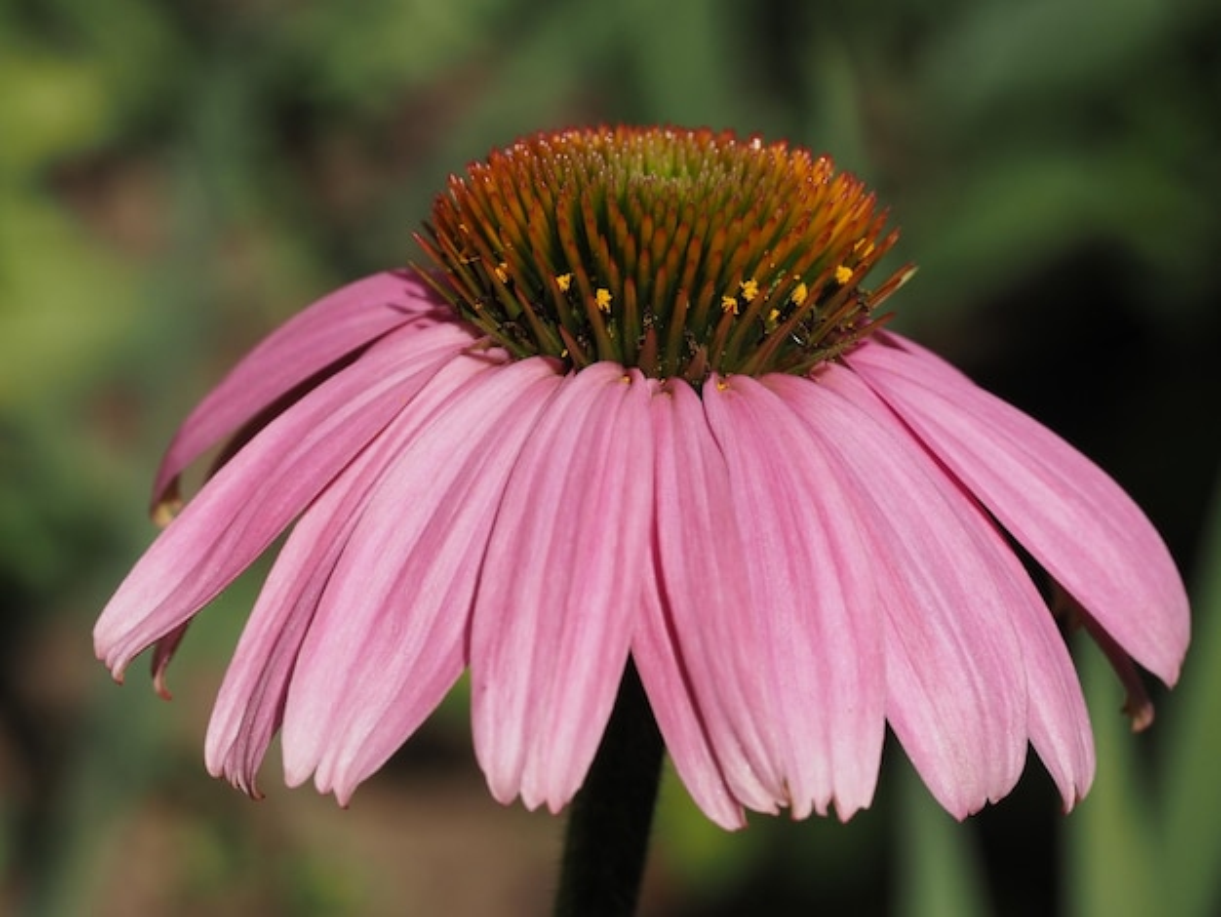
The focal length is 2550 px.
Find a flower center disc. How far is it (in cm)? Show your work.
Pixel: (662, 252)
Edges: (416, 237), (907, 272)
Apparent size = √((907 − 416)² + (272 − 237)²) = 492 px
Actual size ≈ 3.7 cm
Distance = focal length × actual size ÷ apparent size = 2550 × 3.7 ÷ 492 = 19.2 cm
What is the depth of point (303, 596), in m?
0.177
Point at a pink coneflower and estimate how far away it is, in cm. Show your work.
Pixel: (650, 504)
Edges: (166, 457), (1173, 566)
Apparent size = √((1173 − 166)² + (566 − 457)²) = 1013 px
Actual size ≈ 7.1 cm
Distance = focal length × actual size ÷ apparent size = 2550 × 7.1 ÷ 1013 = 17.9 cm
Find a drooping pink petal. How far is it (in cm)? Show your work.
Pixel: (564, 586)
Edges: (521, 797), (607, 363)
Apparent size = √((607 − 521)² + (797 − 363)²) = 442 px
Actual size ≈ 2.9 cm
Distance = focal length × actual size ÷ apparent size = 2550 × 2.9 ÷ 442 = 16.7 cm
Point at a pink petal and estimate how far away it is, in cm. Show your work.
Pixel: (935, 598)
Edges: (837, 367), (1005, 793)
Apparent size = √((1005 − 837)² + (793 − 367)²) = 458 px
Actual size ≈ 3.1 cm
Distance = focal length × actual size ÷ apparent size = 2550 × 3.1 ÷ 458 = 17.3 cm
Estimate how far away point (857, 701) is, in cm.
16.5
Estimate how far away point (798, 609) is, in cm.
16.8
